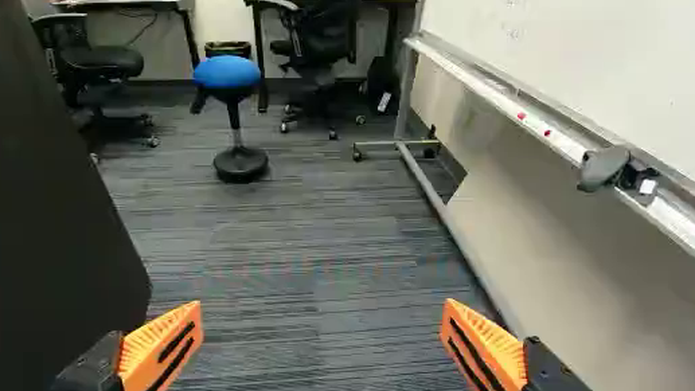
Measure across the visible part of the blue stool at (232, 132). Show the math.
Physical size ≈ 63.0 cm
Edges: (225, 55), (237, 182)
Size in pixels = sqrt((237 - 225)^2 + (182 - 55)^2) = 128 px
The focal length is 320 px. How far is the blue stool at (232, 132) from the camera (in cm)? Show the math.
Distance from the camera = focal length * physical size / size in pixels = 320 * 63.0 / 128 = 157.5 cm
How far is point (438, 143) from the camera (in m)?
2.042
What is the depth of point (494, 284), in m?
1.199
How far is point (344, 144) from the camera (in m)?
2.237
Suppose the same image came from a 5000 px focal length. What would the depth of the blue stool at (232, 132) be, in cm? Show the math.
Distance from the camera = focal length * physical size / size in pixels = 5000 * 63.0 / 128 = 2460.9 cm
